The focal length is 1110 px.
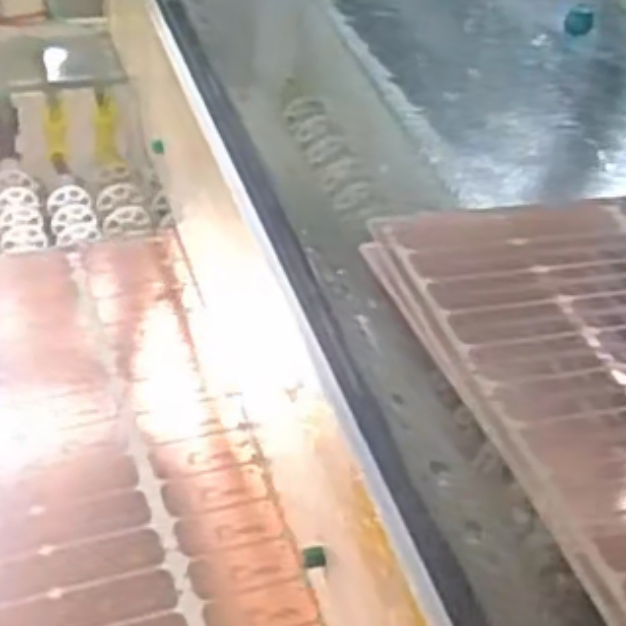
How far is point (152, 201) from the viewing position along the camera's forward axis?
96.2cm

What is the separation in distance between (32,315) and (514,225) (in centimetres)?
37.0

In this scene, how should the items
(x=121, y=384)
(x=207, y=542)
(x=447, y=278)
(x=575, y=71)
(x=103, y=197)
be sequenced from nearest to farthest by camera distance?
(x=447, y=278)
(x=207, y=542)
(x=121, y=384)
(x=575, y=71)
(x=103, y=197)

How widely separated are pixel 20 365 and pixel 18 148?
274 mm

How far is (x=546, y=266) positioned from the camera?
0.639 m

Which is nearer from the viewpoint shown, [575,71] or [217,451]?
[217,451]

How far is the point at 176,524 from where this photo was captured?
703mm

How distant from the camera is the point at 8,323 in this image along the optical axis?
82.2 cm

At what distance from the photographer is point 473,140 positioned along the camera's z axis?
0.827 meters

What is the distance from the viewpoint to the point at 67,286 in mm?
854

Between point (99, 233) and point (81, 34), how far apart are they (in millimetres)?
224

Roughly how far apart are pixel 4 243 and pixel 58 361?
154 mm

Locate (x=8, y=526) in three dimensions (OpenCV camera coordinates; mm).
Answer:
(-188, 132, 691)

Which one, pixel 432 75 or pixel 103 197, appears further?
pixel 103 197

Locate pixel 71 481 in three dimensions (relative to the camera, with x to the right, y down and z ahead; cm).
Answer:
(-15.6, 10.8, 72.0)

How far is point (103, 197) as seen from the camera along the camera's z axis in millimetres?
964

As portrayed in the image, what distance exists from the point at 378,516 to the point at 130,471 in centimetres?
26.8

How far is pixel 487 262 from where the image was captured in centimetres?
64.6

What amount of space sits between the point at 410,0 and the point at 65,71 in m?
0.315

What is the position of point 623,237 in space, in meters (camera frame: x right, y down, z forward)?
(0.181, -0.045, 0.661)

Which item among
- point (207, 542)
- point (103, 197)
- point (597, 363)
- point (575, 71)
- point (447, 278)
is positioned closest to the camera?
point (597, 363)

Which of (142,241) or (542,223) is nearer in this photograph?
(542,223)

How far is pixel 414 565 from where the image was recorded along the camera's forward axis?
481 mm
